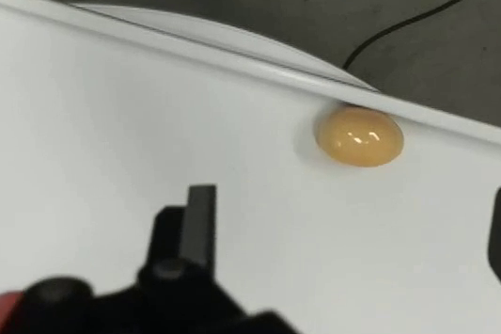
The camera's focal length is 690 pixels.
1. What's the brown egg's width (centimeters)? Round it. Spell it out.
four centimetres
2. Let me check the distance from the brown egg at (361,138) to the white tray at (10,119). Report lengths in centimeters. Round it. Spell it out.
twenty-eight centimetres
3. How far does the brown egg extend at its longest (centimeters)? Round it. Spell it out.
seven centimetres
